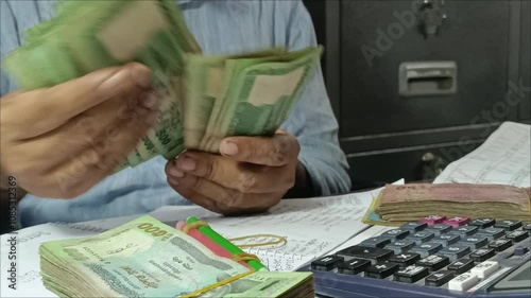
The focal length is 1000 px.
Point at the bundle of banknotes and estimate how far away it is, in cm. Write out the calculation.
Position in the image: (156, 267)
Edge pixels: (41, 257), (313, 284)
Apparent span = sqrt((313 - 41)^2 + (284 - 257)^2) = 273 px
True span ≈ 14.5 cm
Depth = focal length * true span / apparent span = 1000 * 14.5 / 273 = 53.1 cm
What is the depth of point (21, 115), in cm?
64.1
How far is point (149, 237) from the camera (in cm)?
56.9
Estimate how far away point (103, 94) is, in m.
0.62
